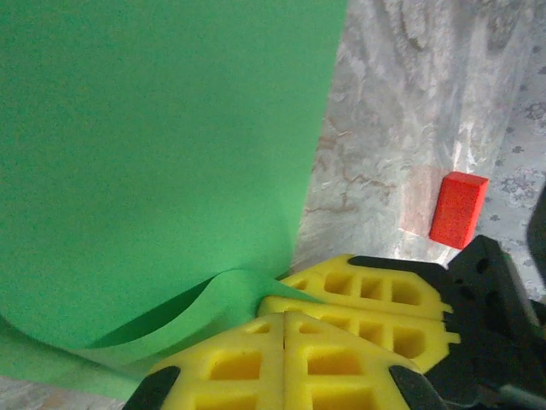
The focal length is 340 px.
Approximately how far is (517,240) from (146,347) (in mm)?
628

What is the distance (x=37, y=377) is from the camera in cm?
7.6

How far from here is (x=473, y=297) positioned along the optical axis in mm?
125

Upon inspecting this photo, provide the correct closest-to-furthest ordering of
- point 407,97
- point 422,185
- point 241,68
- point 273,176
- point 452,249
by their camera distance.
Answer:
point 241,68, point 273,176, point 407,97, point 422,185, point 452,249

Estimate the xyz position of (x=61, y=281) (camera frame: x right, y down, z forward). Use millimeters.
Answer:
(-47, 17, 73)

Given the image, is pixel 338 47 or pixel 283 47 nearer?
pixel 283 47

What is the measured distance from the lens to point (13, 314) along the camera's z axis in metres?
0.068

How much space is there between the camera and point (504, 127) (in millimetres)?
436

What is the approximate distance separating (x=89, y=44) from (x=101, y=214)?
3.5 centimetres

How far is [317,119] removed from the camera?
12.5 cm

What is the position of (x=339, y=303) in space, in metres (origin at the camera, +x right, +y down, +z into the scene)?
(0.022, 0.035, 0.118)

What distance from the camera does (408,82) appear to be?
175mm

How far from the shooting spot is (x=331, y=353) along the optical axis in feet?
0.232

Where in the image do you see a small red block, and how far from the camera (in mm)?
(458, 209), 282 mm

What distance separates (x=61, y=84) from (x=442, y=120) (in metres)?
0.238

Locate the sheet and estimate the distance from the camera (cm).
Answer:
(154, 154), 8.1 cm

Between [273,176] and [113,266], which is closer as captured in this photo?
[113,266]

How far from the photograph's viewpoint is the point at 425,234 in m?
0.295
